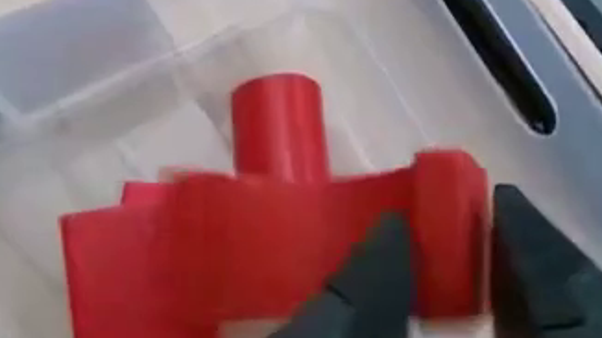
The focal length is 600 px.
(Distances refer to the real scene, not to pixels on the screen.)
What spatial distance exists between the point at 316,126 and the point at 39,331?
4.16 inches

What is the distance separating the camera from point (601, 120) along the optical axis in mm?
140

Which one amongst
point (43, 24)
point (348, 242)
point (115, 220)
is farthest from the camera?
point (43, 24)

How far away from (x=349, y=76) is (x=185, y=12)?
0.06 m

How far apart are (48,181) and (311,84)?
9.1 cm

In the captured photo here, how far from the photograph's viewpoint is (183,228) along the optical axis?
130mm

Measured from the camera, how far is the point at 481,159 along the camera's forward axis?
209 millimetres

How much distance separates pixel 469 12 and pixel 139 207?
105 mm

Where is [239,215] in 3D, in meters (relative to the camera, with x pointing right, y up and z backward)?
(-0.012, -0.009, -0.120)

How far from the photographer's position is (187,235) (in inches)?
5.07

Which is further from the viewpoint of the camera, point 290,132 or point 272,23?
point 272,23

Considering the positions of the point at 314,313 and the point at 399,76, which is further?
the point at 399,76

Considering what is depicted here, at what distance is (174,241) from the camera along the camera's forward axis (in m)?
0.13

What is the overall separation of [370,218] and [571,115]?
0.243 ft

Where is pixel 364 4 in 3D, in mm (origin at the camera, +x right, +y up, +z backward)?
(24, 62, -224)

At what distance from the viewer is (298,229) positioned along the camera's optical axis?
113 millimetres

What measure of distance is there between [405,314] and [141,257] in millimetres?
80

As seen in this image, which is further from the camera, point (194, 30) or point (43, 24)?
point (194, 30)

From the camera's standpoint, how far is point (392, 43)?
8.48 inches

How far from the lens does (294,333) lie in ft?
0.21

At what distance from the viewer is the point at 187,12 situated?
0.722 ft

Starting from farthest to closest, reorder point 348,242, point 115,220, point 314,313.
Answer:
point 115,220 → point 348,242 → point 314,313

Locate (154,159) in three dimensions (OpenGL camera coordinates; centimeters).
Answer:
(-4.9, 0.3, -20.8)
